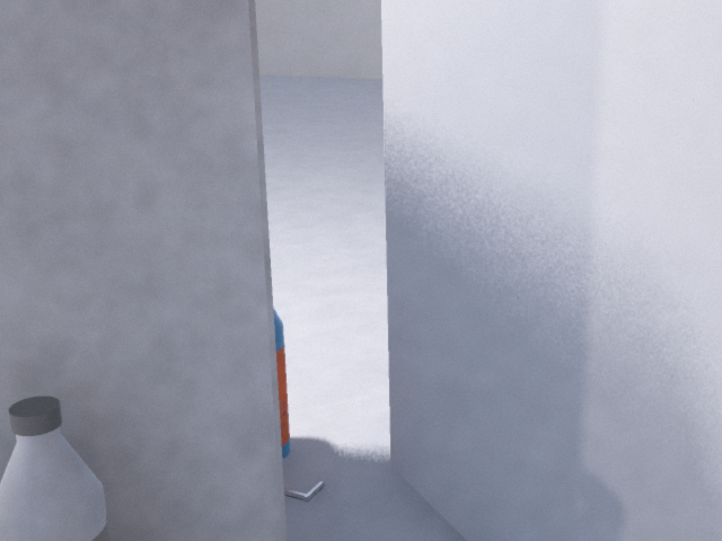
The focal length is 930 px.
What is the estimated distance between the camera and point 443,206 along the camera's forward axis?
2.462 ft

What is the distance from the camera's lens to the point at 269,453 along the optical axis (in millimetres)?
703

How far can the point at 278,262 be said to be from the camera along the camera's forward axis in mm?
1616

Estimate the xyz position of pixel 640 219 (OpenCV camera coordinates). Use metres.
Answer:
(0.162, -0.030, 0.536)

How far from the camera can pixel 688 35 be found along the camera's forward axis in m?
0.48

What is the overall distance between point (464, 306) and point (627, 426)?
0.660 feet

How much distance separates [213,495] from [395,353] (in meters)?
0.25

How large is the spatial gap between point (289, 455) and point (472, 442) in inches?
10.11

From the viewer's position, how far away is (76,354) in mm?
630

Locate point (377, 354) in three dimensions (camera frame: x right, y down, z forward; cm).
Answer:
(2.1, 10.9, 120.7)

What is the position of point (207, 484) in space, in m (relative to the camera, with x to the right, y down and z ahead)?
(-0.113, 0.158, 0.691)

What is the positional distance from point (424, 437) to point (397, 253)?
171mm

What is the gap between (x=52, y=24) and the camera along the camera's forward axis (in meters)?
0.57

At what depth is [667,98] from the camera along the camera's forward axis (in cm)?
50.1

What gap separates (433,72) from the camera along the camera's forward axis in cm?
73.3

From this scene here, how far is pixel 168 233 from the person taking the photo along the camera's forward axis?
630 millimetres

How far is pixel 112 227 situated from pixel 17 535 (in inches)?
7.88

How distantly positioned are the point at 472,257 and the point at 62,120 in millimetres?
315
